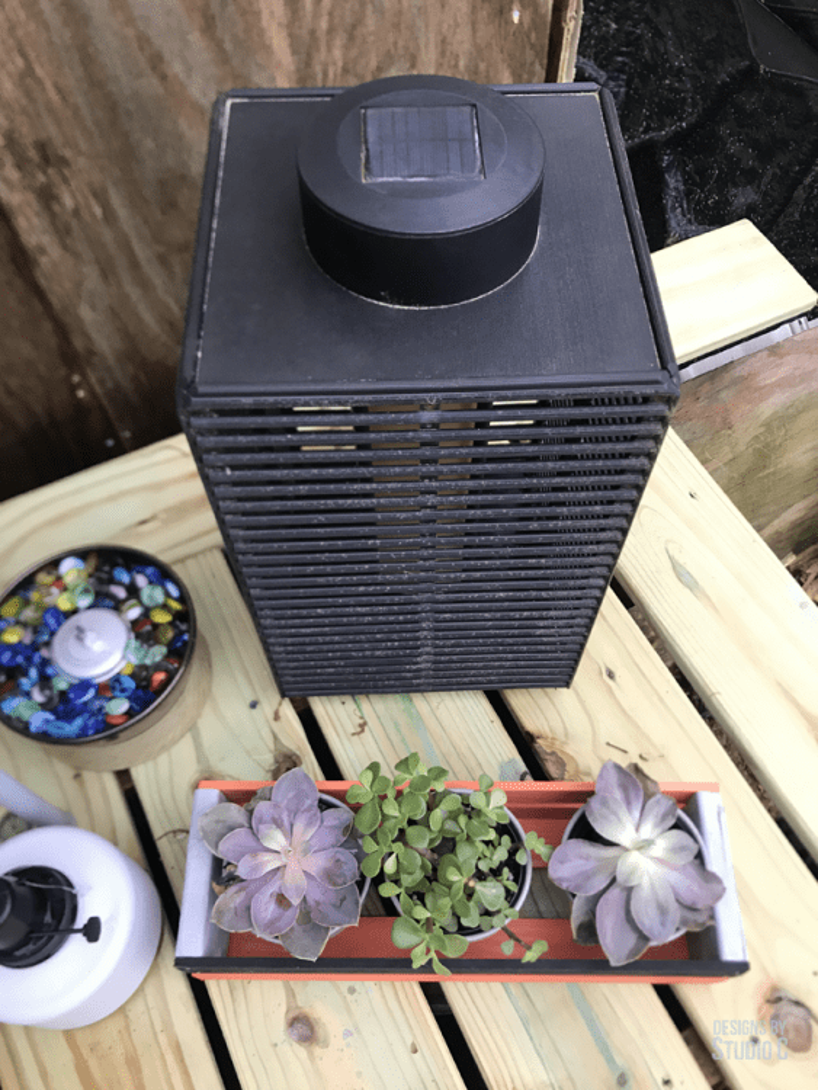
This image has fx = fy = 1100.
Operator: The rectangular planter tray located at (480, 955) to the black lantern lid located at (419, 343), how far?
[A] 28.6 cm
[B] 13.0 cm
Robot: [A] 28.6 cm
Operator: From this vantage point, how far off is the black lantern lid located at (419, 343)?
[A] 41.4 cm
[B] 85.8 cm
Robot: [A] 41.4 cm
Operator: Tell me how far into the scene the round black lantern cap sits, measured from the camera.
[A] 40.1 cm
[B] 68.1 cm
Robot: [A] 40.1 cm
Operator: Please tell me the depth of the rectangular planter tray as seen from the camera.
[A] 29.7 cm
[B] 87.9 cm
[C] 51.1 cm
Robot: [C] 51.1 cm
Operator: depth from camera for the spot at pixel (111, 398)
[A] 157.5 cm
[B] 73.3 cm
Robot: [B] 73.3 cm
